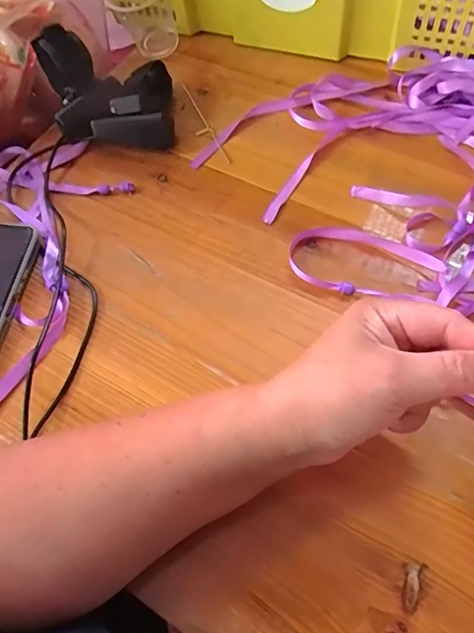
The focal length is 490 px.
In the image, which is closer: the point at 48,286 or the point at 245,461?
the point at 245,461

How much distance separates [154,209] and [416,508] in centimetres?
30.4

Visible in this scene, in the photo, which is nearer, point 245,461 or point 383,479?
point 245,461

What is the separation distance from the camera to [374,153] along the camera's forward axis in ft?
1.428

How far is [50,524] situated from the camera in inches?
9.34

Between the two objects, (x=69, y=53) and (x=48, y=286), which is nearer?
(x=48, y=286)

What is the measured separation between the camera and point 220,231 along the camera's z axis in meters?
0.416

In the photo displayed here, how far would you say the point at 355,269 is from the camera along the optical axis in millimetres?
378

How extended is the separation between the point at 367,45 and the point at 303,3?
80 mm

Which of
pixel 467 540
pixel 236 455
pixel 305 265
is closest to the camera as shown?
pixel 236 455

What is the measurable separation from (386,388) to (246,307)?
162mm

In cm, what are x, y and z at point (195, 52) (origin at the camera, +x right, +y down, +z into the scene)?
(-4.7, -29.7, 55.4)

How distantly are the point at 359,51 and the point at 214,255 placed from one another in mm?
289

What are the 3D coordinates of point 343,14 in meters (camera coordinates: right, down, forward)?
(0.101, -0.284, 0.464)

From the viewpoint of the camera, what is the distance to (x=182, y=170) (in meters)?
0.452

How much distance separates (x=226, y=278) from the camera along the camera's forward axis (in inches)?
15.14

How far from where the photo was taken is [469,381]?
23.0 cm

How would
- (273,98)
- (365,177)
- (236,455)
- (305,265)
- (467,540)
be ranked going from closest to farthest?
1. (236,455)
2. (467,540)
3. (305,265)
4. (365,177)
5. (273,98)

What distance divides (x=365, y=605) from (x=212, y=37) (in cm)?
55.2

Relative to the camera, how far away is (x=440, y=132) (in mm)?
438

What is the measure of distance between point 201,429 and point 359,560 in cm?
12.5

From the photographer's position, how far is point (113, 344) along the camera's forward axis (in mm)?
360

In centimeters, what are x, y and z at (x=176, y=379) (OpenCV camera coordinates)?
(-4.4, 4.5, 35.5)
